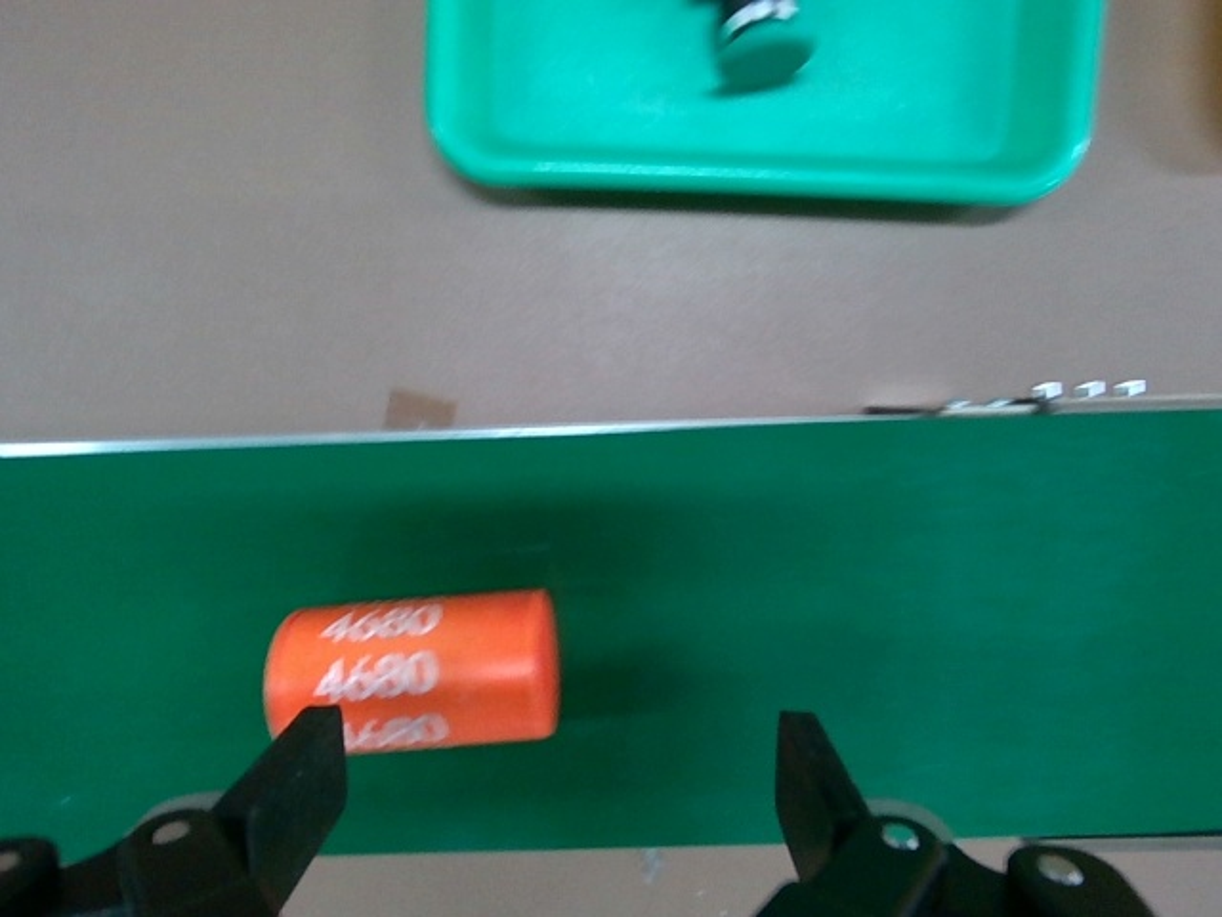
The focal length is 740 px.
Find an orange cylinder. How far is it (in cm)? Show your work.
Position in the image: (411, 669)
Opposite edges: (406, 601), (417, 750)
Size in the image = sqrt((417 - 406)**2 + (750 - 601)**2) = 149 px
Real size ~ 4.1 cm
Distance = focal length * real size / size in the image = 740 * 4.1 / 149 = 20.4 cm
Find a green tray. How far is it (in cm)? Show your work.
Position in the image: (573, 163)
Opposite edges: (424, 104), (1096, 104)
Size in the image = 1096 - 424 = 672 px
Real size ~ 25.5 cm
Distance = focal length * real size / size in the image = 740 * 25.5 / 672 = 28.1 cm
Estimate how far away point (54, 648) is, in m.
0.254
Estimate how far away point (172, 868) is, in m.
0.098
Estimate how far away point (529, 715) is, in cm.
19.8
